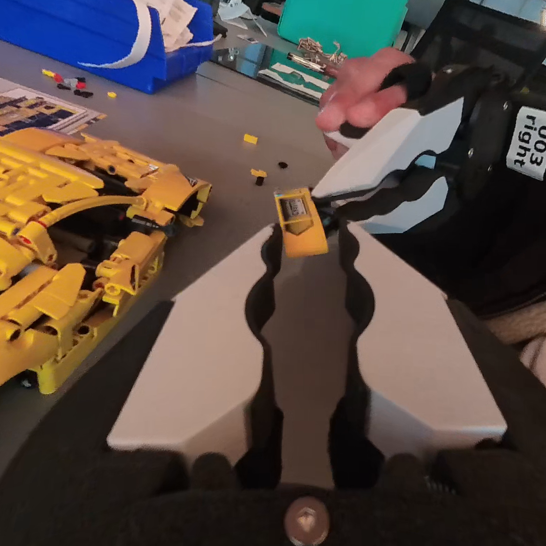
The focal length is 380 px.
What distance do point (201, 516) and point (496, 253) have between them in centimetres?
31.9

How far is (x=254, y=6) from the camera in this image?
3196 millimetres

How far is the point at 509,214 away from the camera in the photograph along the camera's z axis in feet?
0.946

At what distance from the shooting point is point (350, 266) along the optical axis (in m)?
0.118

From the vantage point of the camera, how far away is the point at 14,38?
500 millimetres

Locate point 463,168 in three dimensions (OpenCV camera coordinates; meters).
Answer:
(0.116, -0.063, 0.211)

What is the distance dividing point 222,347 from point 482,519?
2.15 inches

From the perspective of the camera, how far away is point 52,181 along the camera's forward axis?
0.201 metres

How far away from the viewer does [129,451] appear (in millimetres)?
66

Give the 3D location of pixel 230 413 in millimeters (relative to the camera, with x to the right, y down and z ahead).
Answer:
(-7, 25, 70)

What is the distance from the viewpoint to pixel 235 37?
1.033 m

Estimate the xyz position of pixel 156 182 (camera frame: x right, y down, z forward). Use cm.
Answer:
(-7.7, -6.3, 26.5)

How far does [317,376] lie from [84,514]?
186mm

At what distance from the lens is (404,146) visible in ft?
0.545

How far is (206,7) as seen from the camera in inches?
23.65
